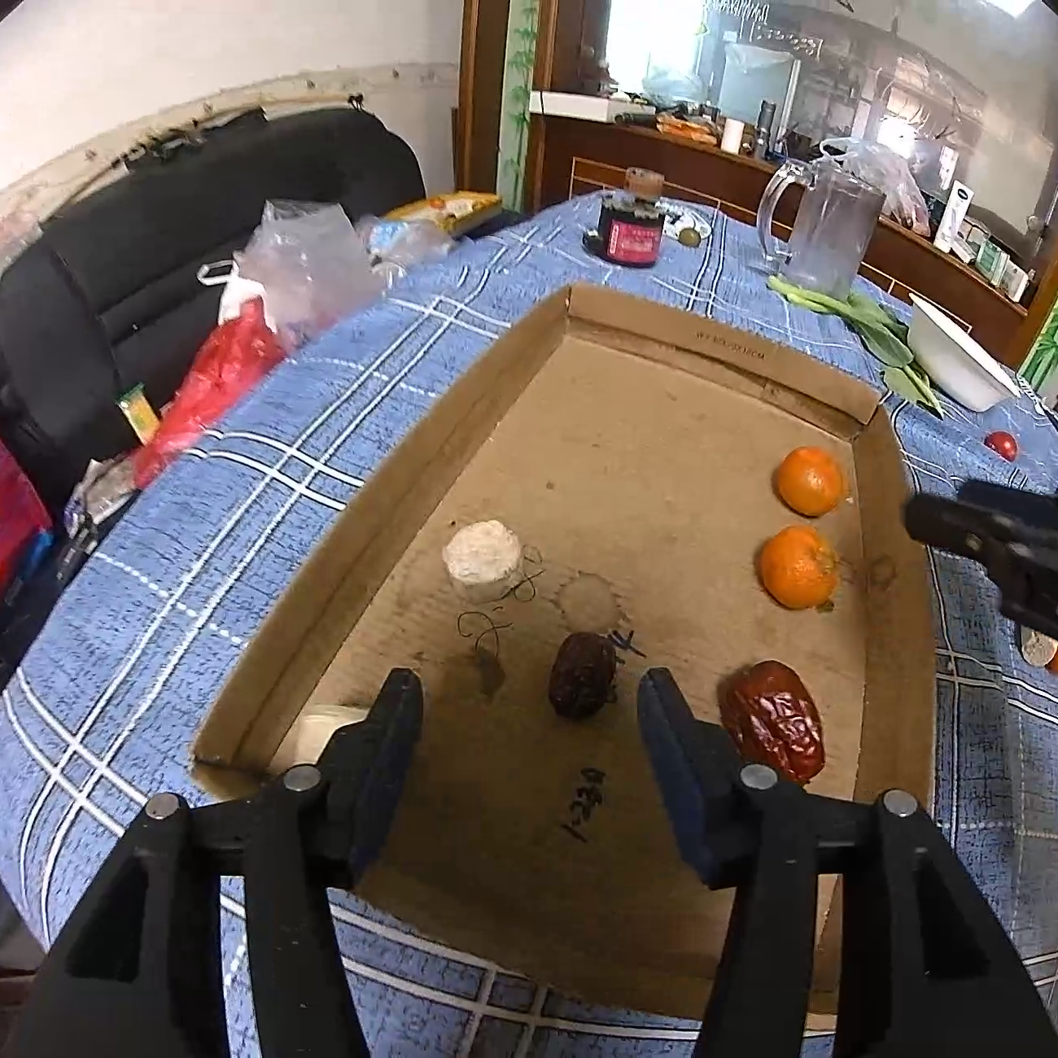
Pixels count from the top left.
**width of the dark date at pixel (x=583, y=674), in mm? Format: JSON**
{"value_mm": 21}

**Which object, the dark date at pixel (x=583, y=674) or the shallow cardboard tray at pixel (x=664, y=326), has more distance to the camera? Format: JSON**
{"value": "shallow cardboard tray"}

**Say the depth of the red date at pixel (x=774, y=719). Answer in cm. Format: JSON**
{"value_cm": 13.3}

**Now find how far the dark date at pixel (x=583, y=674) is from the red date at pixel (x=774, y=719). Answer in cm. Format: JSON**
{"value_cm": 6.2}

